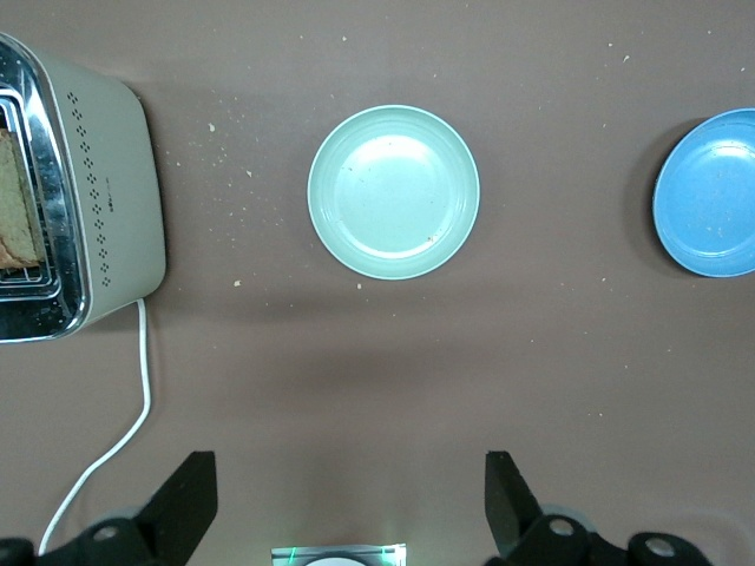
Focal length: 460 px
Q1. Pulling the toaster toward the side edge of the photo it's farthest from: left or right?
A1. Right

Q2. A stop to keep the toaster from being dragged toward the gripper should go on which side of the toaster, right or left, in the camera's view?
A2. Right

